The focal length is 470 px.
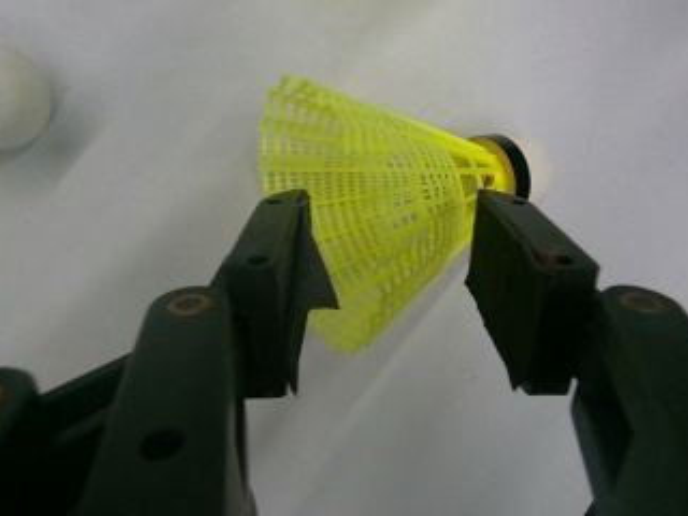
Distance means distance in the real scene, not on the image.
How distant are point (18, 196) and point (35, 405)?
0.088 m

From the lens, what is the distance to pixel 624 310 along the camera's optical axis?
0.232 ft

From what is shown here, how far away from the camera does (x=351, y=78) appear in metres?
0.139

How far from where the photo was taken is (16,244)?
0.126 m

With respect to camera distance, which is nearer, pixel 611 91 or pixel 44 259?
pixel 44 259

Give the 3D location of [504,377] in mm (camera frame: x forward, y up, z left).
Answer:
(156, -41, -55)

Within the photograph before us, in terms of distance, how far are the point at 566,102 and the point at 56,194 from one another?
158mm

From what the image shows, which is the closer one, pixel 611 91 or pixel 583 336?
pixel 583 336

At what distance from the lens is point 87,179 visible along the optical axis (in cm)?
12.8

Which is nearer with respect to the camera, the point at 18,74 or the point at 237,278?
the point at 237,278

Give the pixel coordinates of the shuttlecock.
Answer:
(385, 203)

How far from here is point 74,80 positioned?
12.6 centimetres

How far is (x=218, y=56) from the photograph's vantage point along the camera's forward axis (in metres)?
0.132

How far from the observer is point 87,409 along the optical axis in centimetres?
7.0

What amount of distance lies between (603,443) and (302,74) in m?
0.118

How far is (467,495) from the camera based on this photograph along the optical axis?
6.17 inches

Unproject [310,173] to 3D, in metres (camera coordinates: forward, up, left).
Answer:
(0.115, 0.021, 0.008)
